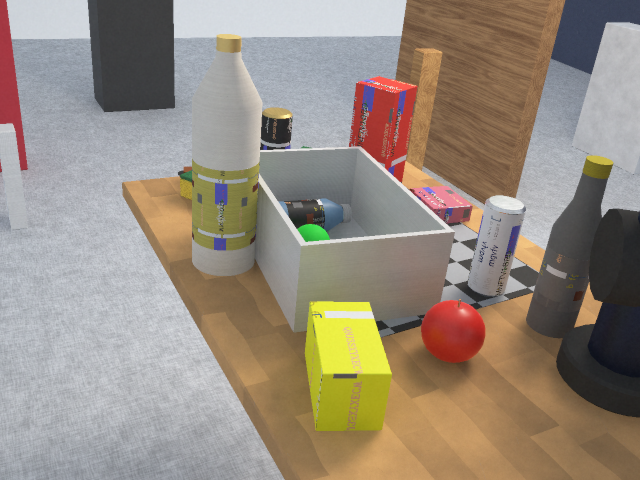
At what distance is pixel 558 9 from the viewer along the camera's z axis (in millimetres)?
2405

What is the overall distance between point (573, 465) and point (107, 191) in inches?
90.34

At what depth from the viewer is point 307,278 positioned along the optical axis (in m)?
0.763

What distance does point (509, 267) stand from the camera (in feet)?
2.923

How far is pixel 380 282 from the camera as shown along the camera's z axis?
80.4cm

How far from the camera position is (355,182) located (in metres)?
1.063

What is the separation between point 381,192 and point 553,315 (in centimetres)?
30.2

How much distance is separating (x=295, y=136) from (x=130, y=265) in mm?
1494

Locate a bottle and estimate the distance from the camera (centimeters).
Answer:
[317,212], 99.6 centimeters

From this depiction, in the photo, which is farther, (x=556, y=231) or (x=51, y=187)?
(x=51, y=187)

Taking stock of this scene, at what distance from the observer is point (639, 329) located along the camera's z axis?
695 mm

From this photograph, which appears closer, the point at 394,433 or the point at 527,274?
the point at 394,433

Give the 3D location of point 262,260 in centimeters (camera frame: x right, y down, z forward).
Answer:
(-7.9, 2.8, 90.5)

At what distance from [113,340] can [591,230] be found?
1.376 metres

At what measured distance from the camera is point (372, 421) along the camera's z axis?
65.5cm

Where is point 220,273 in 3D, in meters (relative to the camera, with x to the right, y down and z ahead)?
(-0.136, 0.046, 0.894)

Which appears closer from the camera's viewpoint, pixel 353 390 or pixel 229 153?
pixel 353 390

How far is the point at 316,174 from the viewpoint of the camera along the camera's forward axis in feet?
3.409
